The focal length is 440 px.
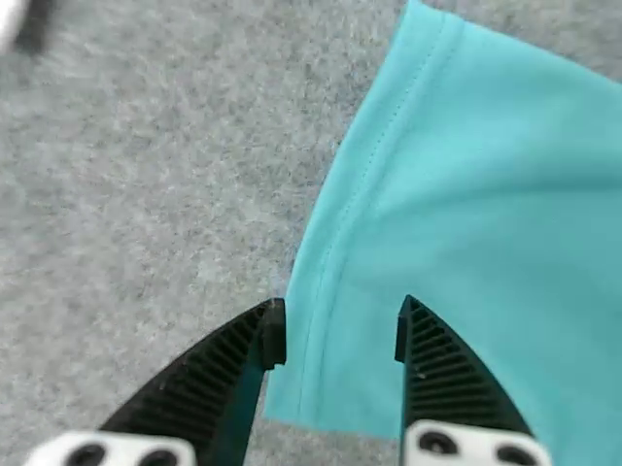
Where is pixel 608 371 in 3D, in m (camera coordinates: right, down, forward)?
(0.116, 0.054, 0.167)

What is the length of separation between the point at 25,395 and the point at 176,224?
10.0 centimetres

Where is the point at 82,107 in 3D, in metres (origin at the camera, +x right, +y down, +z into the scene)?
(-0.075, -0.042, 0.152)

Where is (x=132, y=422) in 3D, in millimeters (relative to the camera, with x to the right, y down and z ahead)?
(-30, 35, 80)

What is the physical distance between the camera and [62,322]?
0.174m

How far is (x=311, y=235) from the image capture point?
15.2 cm

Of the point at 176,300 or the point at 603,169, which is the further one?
the point at 176,300

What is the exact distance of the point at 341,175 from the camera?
0.144 metres

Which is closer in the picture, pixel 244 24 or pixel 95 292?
pixel 244 24

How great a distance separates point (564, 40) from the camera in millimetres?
144

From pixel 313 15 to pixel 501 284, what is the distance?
11.2cm

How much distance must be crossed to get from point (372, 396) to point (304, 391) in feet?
0.089

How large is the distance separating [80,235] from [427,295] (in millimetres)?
128

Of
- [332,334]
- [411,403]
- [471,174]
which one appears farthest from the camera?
[332,334]

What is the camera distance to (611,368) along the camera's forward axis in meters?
0.167

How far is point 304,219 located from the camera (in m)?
0.161

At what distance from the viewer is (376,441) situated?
0.188 m

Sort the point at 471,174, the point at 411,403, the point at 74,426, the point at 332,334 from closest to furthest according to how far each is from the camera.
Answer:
the point at 411,403 < the point at 471,174 < the point at 332,334 < the point at 74,426

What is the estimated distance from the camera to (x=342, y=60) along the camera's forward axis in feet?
0.483

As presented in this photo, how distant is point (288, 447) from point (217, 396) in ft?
0.386

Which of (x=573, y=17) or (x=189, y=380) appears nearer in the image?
(x=189, y=380)

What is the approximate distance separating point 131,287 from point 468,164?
12.8 centimetres

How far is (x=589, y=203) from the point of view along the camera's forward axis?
148mm
